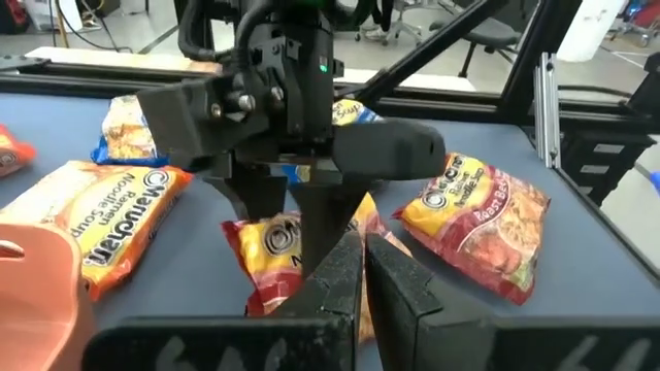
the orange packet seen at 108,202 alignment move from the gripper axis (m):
left: 0.184, then down: 0.042
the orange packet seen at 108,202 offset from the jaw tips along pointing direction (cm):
14.0
